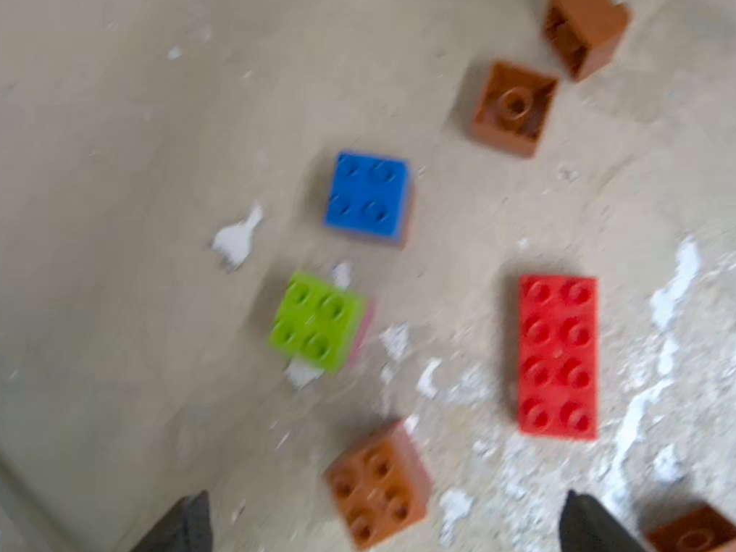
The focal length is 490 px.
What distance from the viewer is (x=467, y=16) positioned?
24.7 centimetres

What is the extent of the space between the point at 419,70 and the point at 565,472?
196 millimetres

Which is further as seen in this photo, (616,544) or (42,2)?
(42,2)

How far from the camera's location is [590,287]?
202mm

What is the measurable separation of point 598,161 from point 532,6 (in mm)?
84

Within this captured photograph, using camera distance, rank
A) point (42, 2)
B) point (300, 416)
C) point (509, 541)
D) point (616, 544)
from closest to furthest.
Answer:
1. point (616, 544)
2. point (509, 541)
3. point (300, 416)
4. point (42, 2)

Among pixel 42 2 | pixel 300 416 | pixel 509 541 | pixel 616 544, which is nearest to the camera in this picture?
pixel 616 544

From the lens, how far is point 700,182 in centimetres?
21.7

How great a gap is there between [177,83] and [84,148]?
6.5cm

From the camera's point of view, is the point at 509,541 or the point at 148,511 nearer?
the point at 509,541

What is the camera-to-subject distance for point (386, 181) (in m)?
0.205

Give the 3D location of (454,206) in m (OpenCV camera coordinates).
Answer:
(0.044, -0.033, 0.239)

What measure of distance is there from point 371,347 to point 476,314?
53 millimetres

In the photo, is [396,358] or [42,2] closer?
[396,358]

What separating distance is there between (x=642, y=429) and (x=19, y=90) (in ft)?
1.252

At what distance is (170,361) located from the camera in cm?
26.1

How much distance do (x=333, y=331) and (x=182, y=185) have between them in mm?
128

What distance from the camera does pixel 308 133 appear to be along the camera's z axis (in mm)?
259

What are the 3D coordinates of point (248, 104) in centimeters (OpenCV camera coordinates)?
(-6.5, -8.9, 26.7)

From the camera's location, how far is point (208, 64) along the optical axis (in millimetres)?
275

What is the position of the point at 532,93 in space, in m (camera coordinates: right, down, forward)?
(0.077, -0.080, 0.219)

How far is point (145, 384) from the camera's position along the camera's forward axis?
262 mm

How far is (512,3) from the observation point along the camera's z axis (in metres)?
0.243
